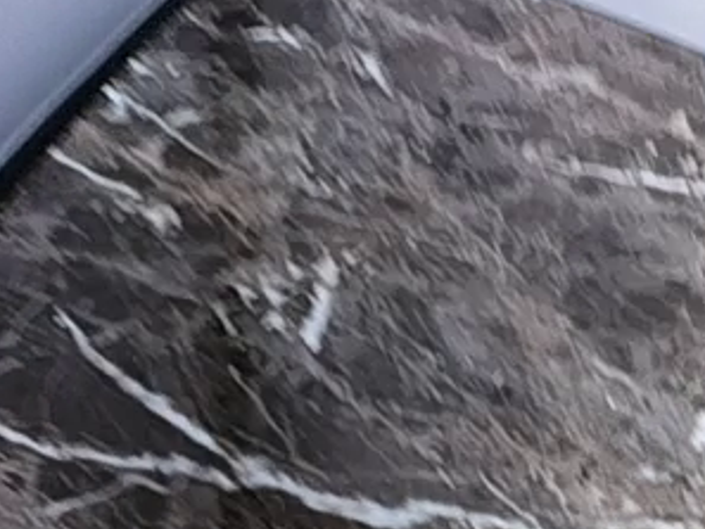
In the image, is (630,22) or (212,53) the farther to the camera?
(630,22)

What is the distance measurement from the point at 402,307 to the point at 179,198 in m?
0.10

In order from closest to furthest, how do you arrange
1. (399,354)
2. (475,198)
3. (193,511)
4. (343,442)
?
1. (193,511)
2. (343,442)
3. (399,354)
4. (475,198)

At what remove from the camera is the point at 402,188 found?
0.33m

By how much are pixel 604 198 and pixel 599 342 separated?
7.5 centimetres

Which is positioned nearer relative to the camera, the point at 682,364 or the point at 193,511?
the point at 193,511

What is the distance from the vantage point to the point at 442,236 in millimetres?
318

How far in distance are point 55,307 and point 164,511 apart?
8.7 cm

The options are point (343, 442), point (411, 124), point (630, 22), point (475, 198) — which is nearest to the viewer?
point (343, 442)

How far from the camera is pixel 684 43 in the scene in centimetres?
45.4

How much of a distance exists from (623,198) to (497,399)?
12.2 centimetres

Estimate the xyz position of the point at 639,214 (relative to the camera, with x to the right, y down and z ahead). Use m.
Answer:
(0.124, -0.021, 0.338)

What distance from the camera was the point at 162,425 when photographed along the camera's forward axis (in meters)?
0.26

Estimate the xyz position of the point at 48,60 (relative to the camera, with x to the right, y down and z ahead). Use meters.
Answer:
(-0.148, -0.101, 0.372)

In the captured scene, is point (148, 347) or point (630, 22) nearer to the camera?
point (148, 347)

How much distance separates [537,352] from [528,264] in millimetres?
40

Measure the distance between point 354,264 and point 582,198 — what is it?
10.8cm

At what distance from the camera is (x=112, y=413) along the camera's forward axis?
255 millimetres

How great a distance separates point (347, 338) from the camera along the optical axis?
28.4 cm

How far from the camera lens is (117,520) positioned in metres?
0.23

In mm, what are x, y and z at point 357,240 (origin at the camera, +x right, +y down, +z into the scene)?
(2, -9, 311)

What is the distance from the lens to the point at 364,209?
1.052 feet

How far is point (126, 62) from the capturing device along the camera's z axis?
14.56 inches
